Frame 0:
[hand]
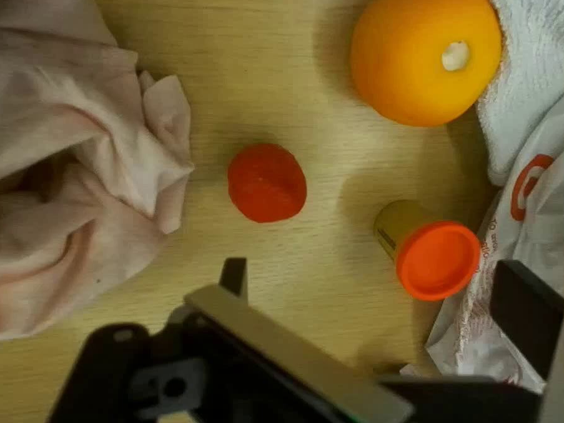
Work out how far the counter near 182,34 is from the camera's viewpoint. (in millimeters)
239mm

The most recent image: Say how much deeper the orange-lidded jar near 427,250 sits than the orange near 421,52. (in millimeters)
61mm

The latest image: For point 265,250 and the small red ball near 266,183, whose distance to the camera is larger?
point 265,250

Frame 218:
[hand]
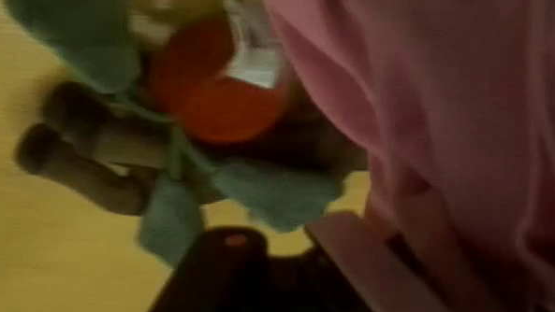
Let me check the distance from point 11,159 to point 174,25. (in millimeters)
173mm

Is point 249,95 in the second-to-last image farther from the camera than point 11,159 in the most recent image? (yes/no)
no

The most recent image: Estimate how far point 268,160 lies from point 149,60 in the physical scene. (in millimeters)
96mm

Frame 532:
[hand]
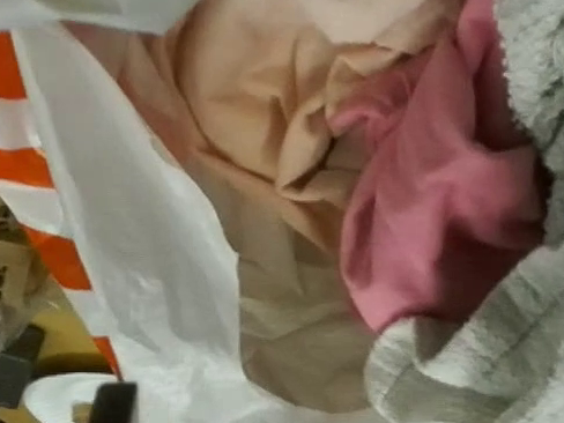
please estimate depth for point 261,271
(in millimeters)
355mm

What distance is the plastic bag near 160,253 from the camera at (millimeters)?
268mm

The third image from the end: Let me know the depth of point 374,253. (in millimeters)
325mm

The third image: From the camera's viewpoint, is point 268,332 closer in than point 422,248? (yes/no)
no

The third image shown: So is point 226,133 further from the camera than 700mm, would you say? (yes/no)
no

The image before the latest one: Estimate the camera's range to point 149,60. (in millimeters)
430mm

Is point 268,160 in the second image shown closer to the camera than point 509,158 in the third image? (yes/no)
no

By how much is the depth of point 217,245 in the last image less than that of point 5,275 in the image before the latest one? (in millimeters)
349mm

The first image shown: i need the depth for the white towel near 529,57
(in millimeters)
245mm

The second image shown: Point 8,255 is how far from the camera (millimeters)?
599mm

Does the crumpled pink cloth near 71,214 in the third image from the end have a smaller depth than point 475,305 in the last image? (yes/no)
yes

